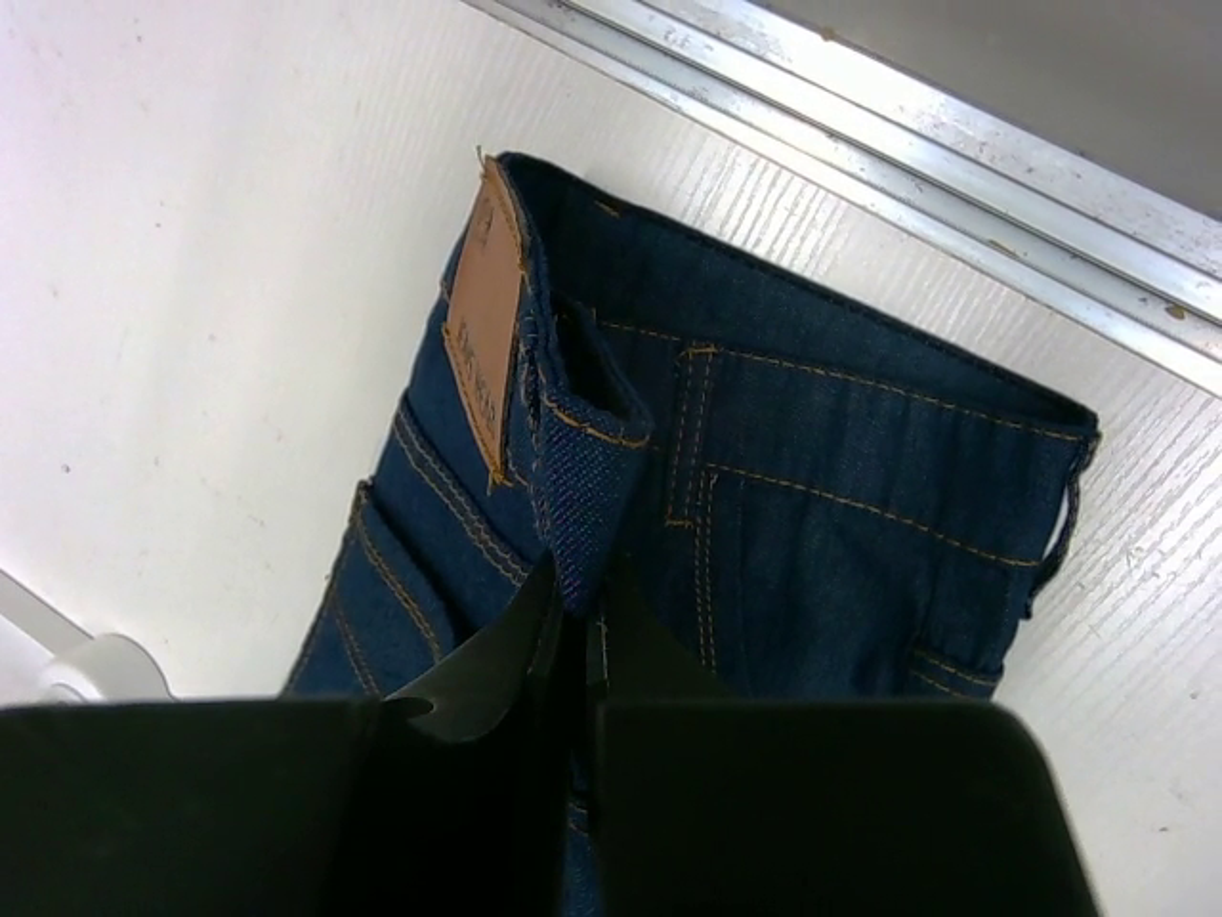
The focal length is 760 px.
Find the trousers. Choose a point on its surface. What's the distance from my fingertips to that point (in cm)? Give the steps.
Where the fingertips would meet: pixel (588, 562), depth ≈ 14.9 cm
Trousers: pixel (837, 495), depth ≈ 23.2 cm
Forward = object depth - fingertip depth = 23.2 - 14.9 = 8.3 cm
Right of the fingertips ≈ 7.4 cm
Down from the fingertips ≈ -1.0 cm
Distance = sqrt(forward^2 + right^2 + down^2) = sqrt(8.3^2 + 7.4^2 + (-1.0)^2) = 11.2 cm
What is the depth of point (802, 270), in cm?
23.5
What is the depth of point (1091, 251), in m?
0.217
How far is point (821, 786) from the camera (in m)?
0.031
